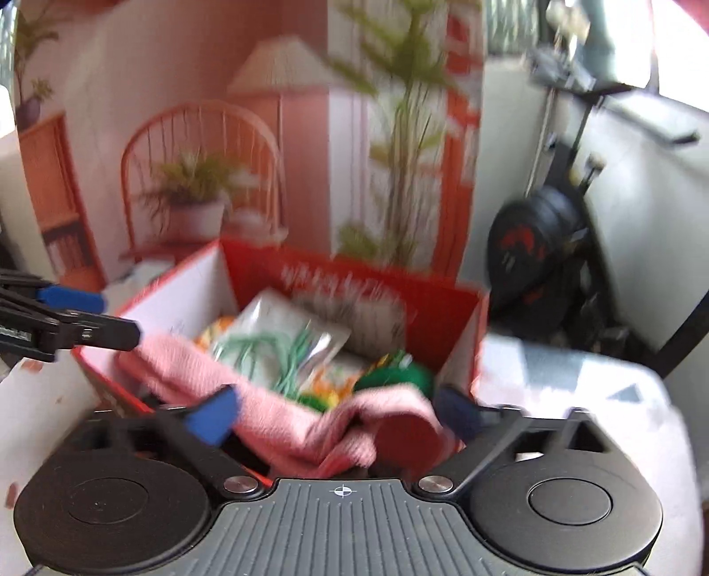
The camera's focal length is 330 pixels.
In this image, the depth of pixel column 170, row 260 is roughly 31.6 inches.
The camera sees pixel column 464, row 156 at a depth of 29.3 inches.
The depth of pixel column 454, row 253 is 35.6 inches.
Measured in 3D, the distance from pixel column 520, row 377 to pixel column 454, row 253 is 23.7 inches.
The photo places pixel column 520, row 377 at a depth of 14.4 inches.
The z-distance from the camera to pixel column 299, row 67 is 22.7 inches.
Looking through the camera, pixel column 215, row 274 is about 15.1 inches away.
